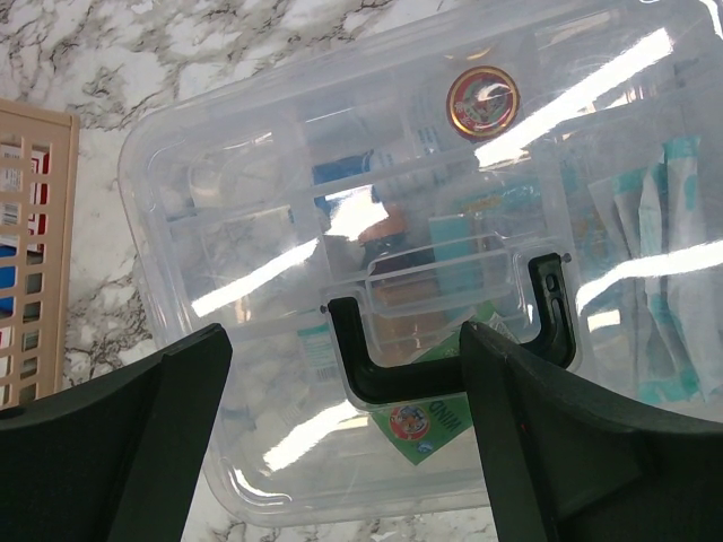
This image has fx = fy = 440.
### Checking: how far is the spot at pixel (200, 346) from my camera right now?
About 0.12 meters.

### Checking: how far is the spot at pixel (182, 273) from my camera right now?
About 0.31 meters.

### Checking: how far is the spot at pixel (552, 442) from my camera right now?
About 0.08 meters.

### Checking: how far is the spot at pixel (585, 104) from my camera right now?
About 0.25 meters.

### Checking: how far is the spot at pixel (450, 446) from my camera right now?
About 0.17 meters.

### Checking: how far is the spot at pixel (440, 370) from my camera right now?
About 0.16 meters.

